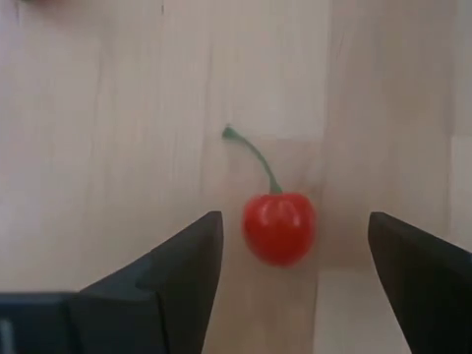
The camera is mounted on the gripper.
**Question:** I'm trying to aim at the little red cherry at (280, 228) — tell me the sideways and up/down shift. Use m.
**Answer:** The offset is 0.004 m to the left and 0.002 m up.

